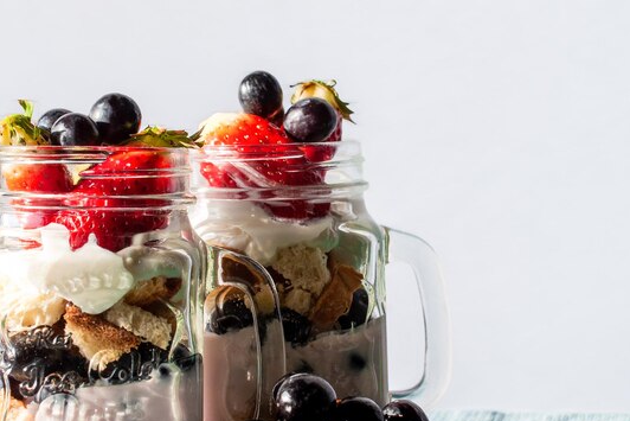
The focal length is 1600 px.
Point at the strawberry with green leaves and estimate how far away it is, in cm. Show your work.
Location: (120, 183)
Opposite edges: (71, 244), (185, 132)
Span in pixels = √((185 - 71)² + (244 - 132)²) = 160 px
Physical span ≈ 5.2 cm
Depth = focal length · physical span / span in pixels = 1600 · 5.2 / 160 = 52.0 cm
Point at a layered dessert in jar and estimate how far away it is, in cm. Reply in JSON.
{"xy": [85, 332], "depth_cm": 50.8}
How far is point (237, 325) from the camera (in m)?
0.57
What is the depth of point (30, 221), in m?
0.53
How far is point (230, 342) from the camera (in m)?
0.57
